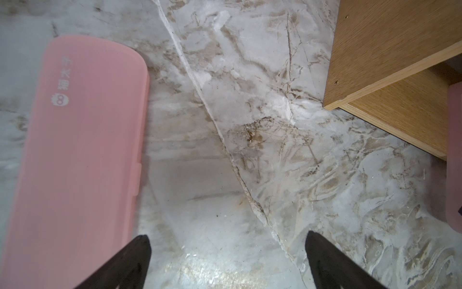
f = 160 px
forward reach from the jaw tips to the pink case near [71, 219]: 31 mm.
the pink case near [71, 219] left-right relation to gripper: Left.
